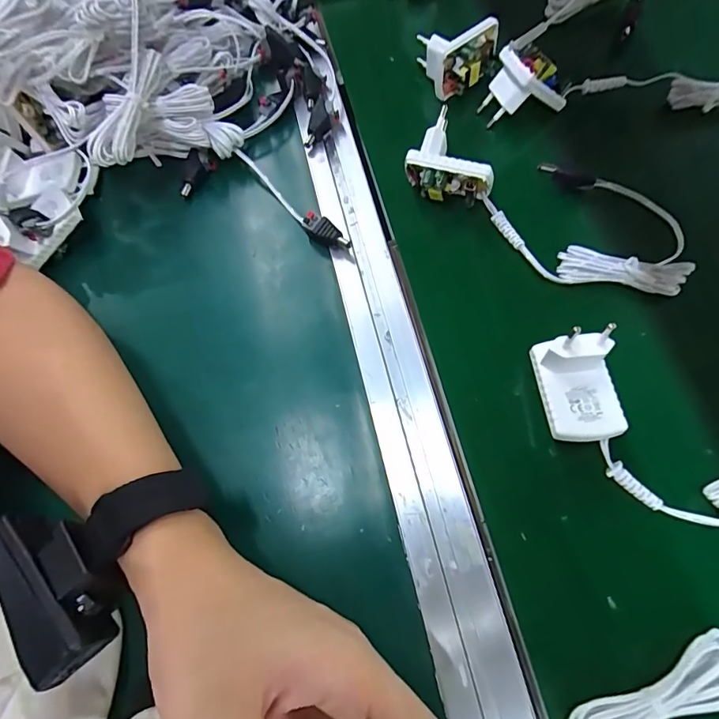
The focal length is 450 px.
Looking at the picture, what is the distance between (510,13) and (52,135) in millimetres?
403

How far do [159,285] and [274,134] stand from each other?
0.158 meters

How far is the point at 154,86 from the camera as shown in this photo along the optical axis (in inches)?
12.63

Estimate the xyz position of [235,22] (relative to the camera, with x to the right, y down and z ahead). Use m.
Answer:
(-0.100, -0.270, 0.361)

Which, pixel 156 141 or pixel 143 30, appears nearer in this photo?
pixel 143 30

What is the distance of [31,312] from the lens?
9.82 inches

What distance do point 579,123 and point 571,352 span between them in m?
0.236

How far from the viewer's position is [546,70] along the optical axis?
325 millimetres

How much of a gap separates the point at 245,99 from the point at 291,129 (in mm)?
41

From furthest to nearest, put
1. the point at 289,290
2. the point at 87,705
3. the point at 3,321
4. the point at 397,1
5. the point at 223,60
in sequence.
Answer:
the point at 397,1 → the point at 223,60 → the point at 289,290 → the point at 3,321 → the point at 87,705

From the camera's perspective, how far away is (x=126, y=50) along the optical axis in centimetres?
34.7

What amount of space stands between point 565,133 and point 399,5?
0.210 metres

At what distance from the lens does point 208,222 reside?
343mm

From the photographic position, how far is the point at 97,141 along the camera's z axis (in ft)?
1.008

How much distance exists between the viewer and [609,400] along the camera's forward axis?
250mm

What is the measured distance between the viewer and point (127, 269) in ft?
1.105

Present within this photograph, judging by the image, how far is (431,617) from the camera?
9.09 inches

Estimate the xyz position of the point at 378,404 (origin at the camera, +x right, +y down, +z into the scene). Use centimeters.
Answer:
(1.2, 2.8, 27.5)

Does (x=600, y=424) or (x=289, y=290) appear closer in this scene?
(x=600, y=424)

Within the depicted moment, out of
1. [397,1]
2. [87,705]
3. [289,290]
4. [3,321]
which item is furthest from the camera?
[397,1]

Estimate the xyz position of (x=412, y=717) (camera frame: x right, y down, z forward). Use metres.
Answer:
(0.019, 0.130, 0.164)

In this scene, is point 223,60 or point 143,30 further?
point 223,60

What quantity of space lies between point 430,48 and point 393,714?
425 mm
